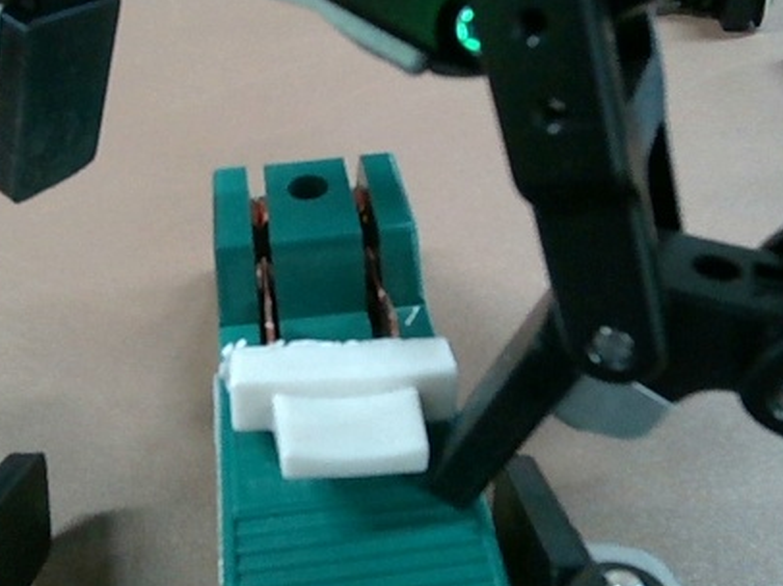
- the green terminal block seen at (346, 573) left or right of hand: right
